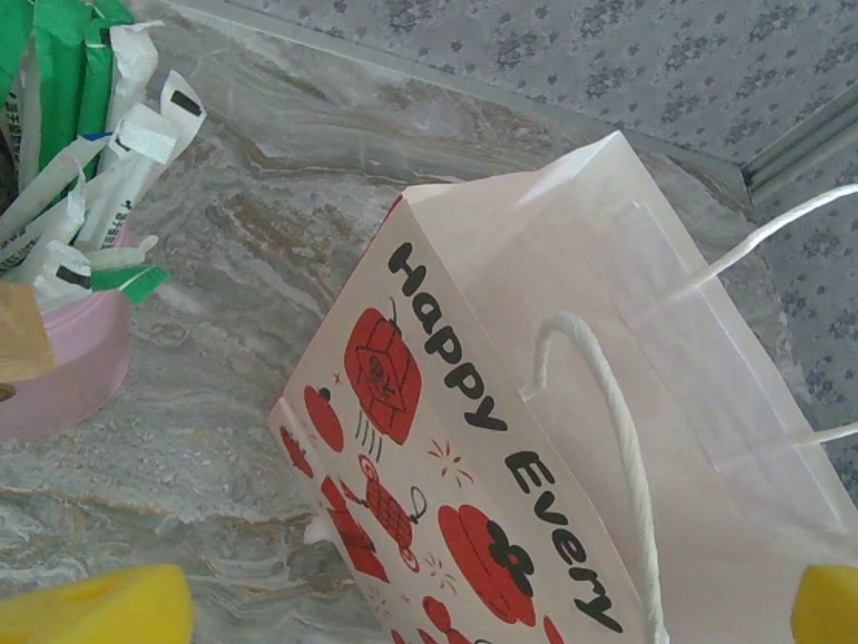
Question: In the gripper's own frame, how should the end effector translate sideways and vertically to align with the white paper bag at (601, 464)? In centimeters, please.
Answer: 5.9 right and 11.2 down

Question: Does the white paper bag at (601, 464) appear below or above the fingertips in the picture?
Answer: above

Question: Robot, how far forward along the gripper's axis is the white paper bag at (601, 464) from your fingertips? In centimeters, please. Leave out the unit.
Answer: 20.2

